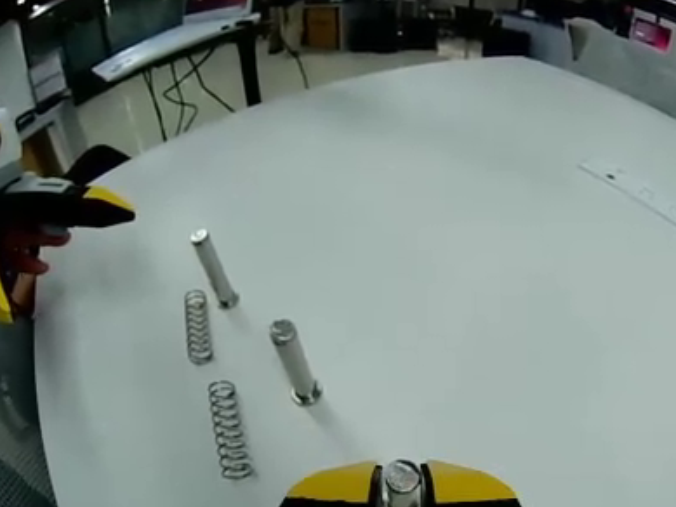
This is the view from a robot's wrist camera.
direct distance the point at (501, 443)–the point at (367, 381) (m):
0.080
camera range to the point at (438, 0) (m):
4.136
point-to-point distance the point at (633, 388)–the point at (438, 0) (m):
5.521
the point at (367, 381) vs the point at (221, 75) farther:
point at (221, 75)
